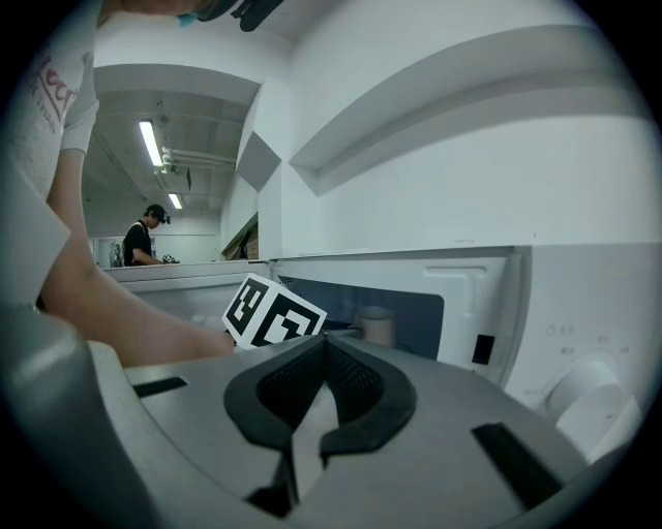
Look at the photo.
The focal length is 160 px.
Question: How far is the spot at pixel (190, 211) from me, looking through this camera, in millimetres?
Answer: About 3925 mm

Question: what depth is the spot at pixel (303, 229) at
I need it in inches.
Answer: About 27.4 in

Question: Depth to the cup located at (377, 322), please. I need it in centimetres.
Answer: About 24.8 cm

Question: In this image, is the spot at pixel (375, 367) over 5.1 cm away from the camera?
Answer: Yes

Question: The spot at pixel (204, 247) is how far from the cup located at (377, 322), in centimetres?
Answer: About 582.0 cm

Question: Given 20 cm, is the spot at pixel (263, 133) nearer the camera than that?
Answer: No

